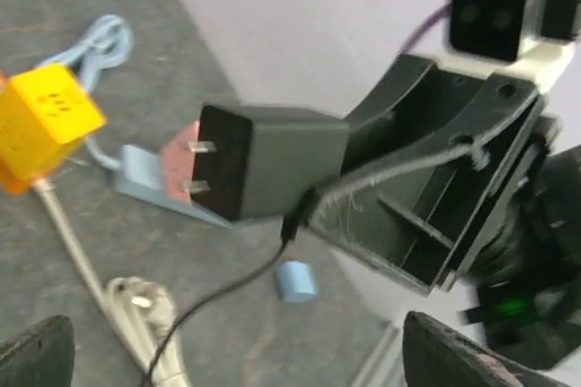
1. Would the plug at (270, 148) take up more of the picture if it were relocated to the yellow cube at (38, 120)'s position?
No.
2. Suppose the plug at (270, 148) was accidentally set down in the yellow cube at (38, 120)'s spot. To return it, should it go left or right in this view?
Right.
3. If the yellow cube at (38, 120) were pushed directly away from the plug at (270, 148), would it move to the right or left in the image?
Left.
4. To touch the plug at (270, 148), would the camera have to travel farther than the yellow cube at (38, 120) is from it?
No.
